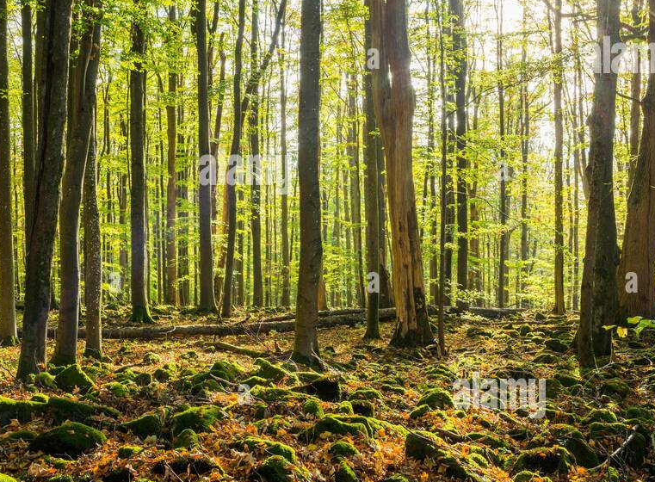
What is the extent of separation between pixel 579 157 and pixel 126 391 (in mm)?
21951

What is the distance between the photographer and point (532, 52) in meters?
18.9

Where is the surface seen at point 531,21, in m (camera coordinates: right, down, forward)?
(6.17, -6.78, 18.57)

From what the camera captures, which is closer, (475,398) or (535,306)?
(475,398)

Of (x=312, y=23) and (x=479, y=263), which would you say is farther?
(x=479, y=263)

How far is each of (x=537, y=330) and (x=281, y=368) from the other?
7559 millimetres

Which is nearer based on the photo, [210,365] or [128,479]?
[128,479]

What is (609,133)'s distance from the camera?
836 cm

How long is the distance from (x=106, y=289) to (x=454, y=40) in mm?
15087

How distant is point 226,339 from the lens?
40.6ft

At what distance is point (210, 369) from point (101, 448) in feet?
8.72

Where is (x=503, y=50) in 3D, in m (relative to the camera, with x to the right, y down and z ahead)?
(6.12, -6.78, 21.24)

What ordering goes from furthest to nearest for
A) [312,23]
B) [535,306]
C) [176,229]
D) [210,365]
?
[535,306]
[176,229]
[210,365]
[312,23]

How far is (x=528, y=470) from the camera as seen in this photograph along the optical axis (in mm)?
5673

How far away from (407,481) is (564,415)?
293 centimetres

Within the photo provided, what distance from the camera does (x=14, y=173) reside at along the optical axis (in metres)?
26.3

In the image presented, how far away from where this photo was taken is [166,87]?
73.4 ft

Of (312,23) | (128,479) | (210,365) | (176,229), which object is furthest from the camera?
(176,229)

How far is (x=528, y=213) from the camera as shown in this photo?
83.8 feet

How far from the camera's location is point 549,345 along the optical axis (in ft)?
36.7

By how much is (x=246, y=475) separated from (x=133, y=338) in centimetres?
815

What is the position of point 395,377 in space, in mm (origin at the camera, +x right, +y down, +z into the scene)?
(946, 1988, 8828)

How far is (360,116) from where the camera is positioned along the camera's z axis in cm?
1532
